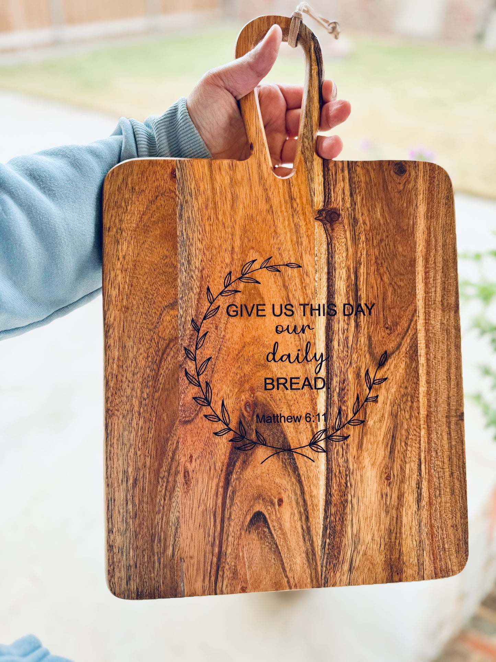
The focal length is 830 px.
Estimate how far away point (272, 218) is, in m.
0.618
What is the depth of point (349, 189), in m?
0.628
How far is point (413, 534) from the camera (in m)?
0.641
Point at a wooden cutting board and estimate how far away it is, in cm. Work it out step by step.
Location: (281, 370)
Opposite edges: (278, 17), (281, 588)
Size in the image = √((281 - 278)² + (588 - 17)²) = 571 px
Physical size ≈ 42.9 cm
Depth = focal length · physical size / size in the image = 830 · 42.9 / 571 = 62.4 cm
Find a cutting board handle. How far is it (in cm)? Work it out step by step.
Location: (309, 92)
Opposite edges: (278, 16), (291, 173)
Size in the image = √((291 - 278)² + (173 - 16)²) = 158 px
Physical size ≈ 11.8 cm
Depth = focal length · physical size / size in the image = 830 · 11.8 / 158 = 62.0 cm
